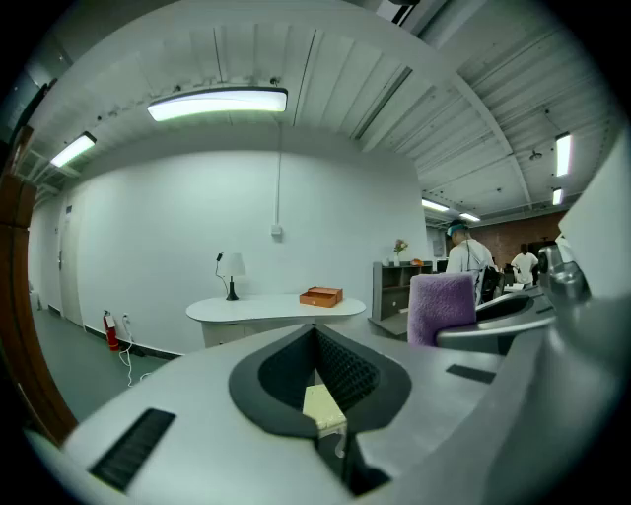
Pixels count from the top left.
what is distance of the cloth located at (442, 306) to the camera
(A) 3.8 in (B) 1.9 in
(A)
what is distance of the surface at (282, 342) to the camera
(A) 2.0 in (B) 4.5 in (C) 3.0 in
(C)
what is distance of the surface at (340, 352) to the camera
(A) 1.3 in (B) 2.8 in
(B)
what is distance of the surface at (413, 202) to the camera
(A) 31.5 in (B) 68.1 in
(B)
